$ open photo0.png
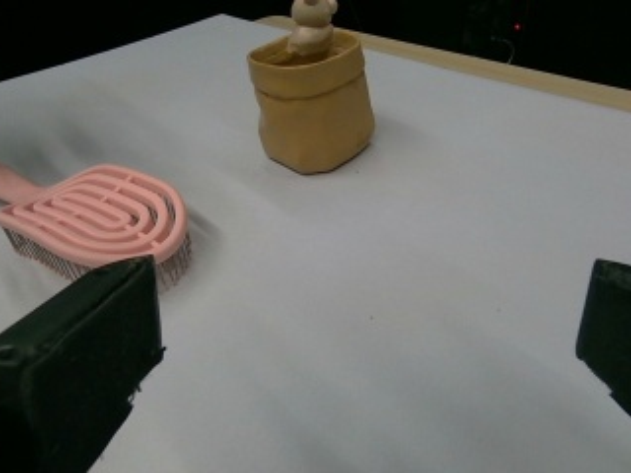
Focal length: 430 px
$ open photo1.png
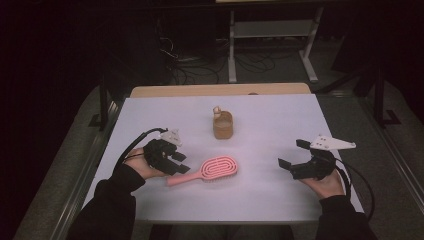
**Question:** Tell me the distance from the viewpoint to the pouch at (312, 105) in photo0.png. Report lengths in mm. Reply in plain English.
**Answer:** About 269 millimetres from the camera.

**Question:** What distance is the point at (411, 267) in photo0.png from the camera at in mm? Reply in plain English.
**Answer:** Close to 229 millimetres.

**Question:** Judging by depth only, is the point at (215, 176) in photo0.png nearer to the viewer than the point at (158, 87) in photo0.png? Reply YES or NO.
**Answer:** YES

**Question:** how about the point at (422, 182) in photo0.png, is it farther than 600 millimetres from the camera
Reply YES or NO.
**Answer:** NO

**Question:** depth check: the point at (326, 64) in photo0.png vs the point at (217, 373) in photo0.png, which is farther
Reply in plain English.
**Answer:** The point at (326, 64) in photo0.png is further.

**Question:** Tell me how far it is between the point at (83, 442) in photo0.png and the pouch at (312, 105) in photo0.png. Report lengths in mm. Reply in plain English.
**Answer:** Somewhere around 236 millimetres.

